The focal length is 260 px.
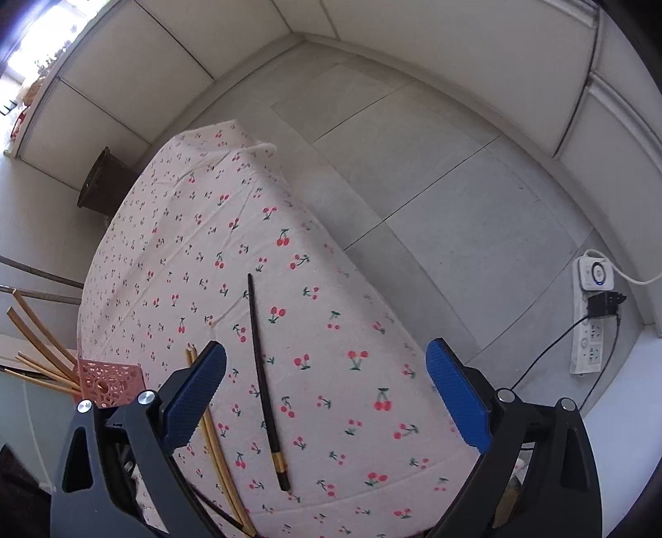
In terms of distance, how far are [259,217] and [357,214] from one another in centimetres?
29.5

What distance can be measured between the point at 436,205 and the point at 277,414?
43.4cm

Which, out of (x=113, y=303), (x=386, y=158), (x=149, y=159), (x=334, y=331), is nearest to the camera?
(x=334, y=331)

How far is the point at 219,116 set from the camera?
32.21 inches

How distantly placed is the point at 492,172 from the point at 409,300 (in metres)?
0.319

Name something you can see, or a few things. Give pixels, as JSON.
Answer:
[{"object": "basket", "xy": [110, 381]}, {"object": "white power strip", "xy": [587, 350]}]

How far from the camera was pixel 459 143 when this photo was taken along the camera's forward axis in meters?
0.448

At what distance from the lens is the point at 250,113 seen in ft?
2.428

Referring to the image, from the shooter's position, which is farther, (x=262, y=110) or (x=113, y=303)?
(x=262, y=110)

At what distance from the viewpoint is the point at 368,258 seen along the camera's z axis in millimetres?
464

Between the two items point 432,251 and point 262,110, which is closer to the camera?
point 432,251

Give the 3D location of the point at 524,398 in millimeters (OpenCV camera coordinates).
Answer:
(344, 218, 303)

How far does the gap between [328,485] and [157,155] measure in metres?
0.562

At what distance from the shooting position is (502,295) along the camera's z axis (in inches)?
14.21

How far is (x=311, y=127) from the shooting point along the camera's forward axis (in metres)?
0.606

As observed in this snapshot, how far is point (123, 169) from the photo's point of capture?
689mm

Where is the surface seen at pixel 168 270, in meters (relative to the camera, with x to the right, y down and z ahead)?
(-0.196, -0.003, 0.272)

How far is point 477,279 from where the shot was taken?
0.384 meters
